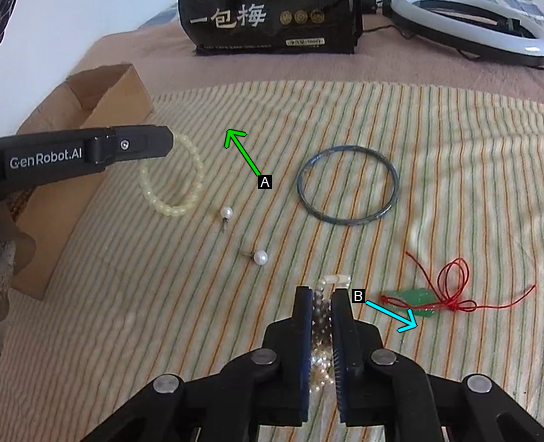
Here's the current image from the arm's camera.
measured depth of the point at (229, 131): 27cm
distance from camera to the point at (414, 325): 15cm
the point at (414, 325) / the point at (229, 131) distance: 22cm
